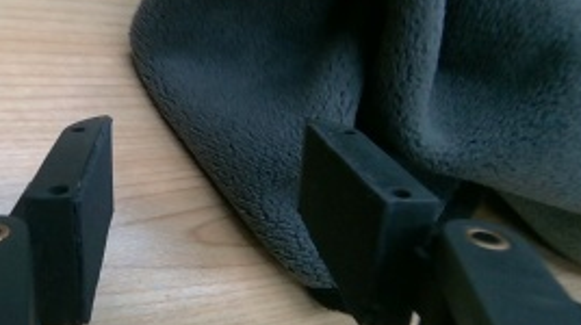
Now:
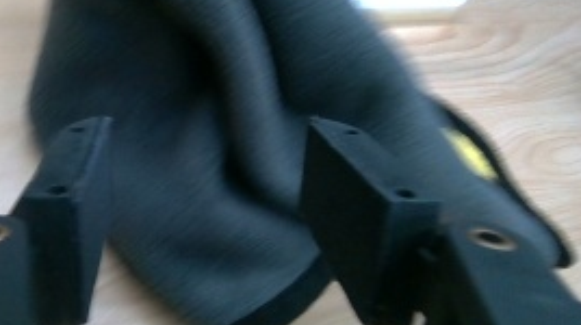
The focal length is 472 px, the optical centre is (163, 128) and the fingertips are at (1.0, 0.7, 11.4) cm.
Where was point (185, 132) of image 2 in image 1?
[327, 65]
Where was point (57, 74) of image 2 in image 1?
out of view
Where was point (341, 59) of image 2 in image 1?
[529, 8]
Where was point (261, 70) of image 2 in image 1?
[434, 7]
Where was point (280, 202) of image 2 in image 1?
[419, 160]
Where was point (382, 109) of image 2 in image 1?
[560, 73]
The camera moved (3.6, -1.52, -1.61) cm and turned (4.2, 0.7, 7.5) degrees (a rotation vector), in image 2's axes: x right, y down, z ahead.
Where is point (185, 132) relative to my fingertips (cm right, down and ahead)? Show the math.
Same point in image 1: (327, 65)
Lens distortion: small
With the camera's turn undone = (327, 65) rotated by (-4.2, -0.7, -7.5) degrees = (312, 80)
Disparity in x = 312 - 185 = 127 px
Pixels from centre = 312 - 163 = 149 px
Depth = (focal length · move right - pixels from centre · move ahead) / disparity = (472 · 3.6 - 149 · (-1.61)) / 127 = (1699.2 - (-239.89)) / 127 = 1939.09 / 127 = 15.3 cm
Right of the camera = (x - centre x) · depth / focal length = (185 - 163) · 15.3 / 472 = 0.7 cm
Down from the camera = (y - centre y) · depth / focal length = (132 - 128) · 15.3 / 472 = 0.1 cm
Offset = (right, down, depth) - fingertips = (0.7, 0.1, 15.3) - (1.0, 0.7, 11.4) = (-0.3, -0.6, 3.9) cm
Between the fingers? no
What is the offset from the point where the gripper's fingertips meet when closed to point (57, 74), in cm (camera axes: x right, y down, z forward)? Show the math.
Same point in image 1: out of view, so can't triangulate
Depth ≈ 16.9 cm
Right of the camera = (x - centre x) · depth / focal length = (57 - 163) · 16.9 / 472 = -3.8 cm
Down from the camera = (y - centre y) · depth / focal length = (74 - 128) · 16.9 / 472 = -1.9 cm
Offset = (right, down, depth) - fingertips = (-3.8, -1.9, 16.9) - (1.0, 0.7, 11.4) = (-4.8, -2.6, 5.5) cm
Between the fingers? no
